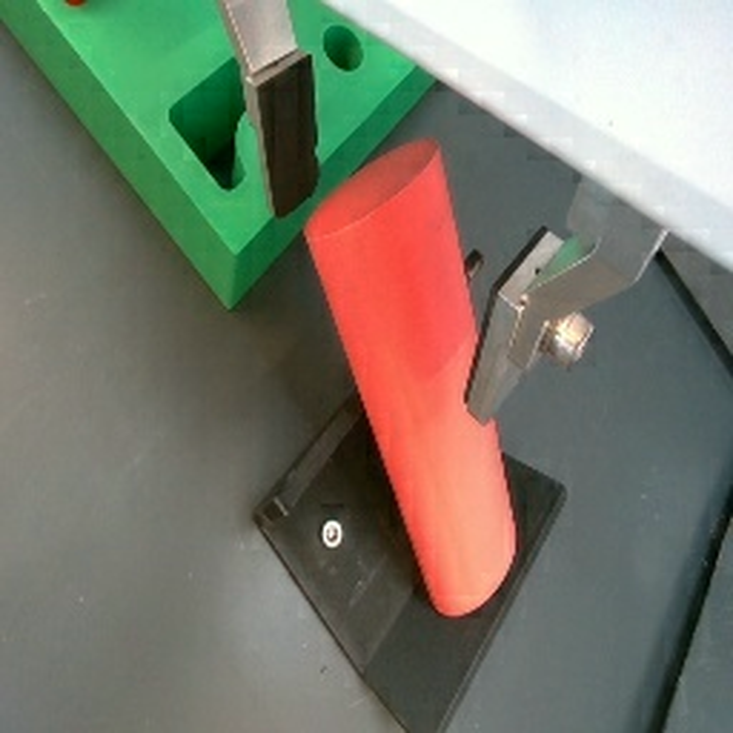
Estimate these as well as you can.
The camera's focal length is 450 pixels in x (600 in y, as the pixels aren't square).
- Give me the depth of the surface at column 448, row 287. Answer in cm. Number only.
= 15.0
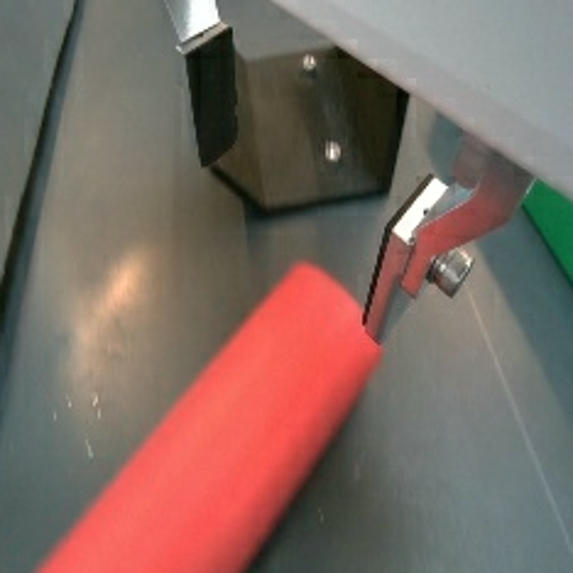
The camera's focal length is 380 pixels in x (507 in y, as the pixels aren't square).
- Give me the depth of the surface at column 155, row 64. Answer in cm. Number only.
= 30.7
